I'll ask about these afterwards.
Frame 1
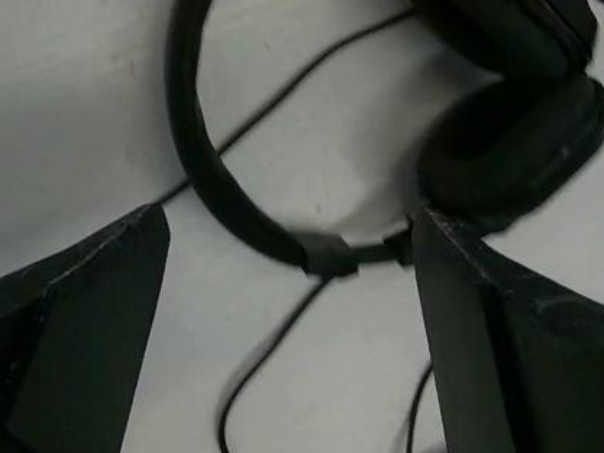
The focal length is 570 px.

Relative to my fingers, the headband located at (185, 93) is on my left.
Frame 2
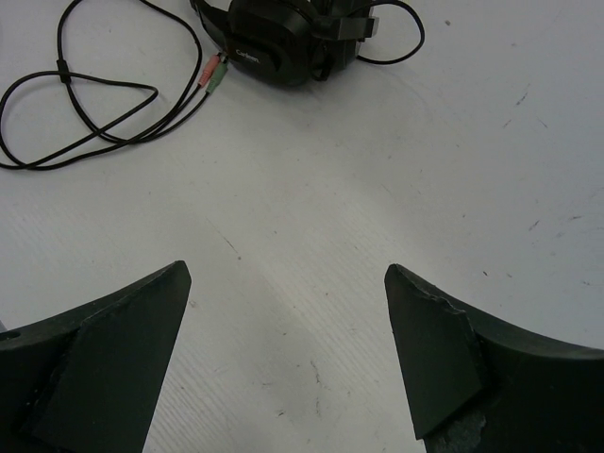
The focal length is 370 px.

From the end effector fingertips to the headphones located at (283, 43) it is 8.3 inches.
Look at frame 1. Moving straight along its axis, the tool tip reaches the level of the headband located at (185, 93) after 3.3 inches.
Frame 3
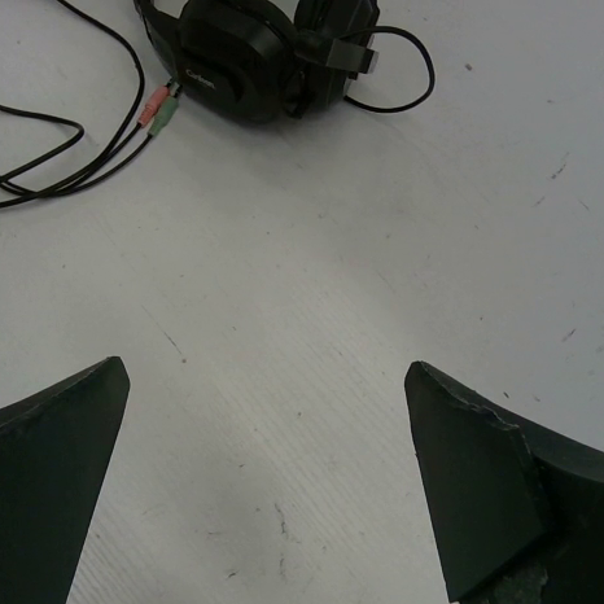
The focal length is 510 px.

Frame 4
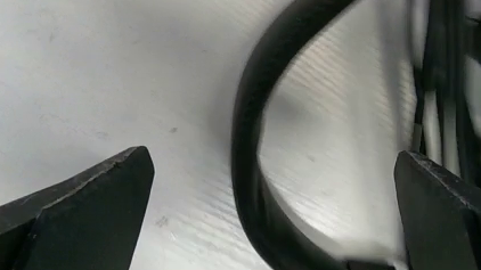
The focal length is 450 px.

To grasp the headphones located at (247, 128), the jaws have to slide left.
